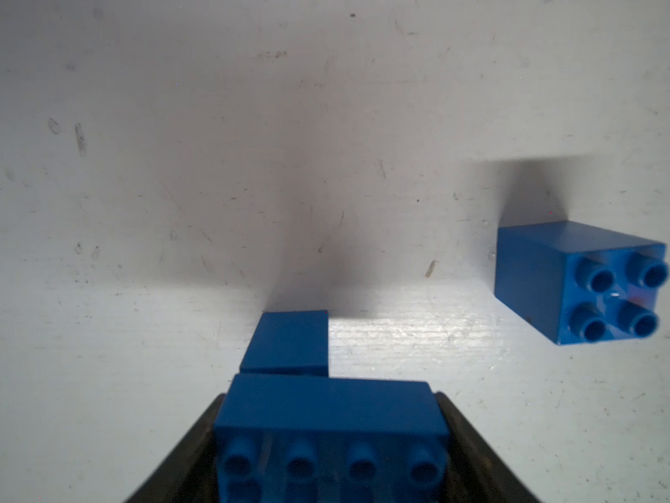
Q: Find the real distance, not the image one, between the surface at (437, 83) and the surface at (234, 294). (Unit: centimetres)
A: 11.9cm
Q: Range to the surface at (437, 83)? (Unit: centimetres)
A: 10.9cm
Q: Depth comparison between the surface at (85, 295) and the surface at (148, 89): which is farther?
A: the surface at (85, 295)
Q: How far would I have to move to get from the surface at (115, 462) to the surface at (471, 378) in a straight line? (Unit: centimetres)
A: 19.7cm
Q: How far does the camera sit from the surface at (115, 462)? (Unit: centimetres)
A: 15.5cm
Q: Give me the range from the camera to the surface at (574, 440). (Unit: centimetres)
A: 15.8cm
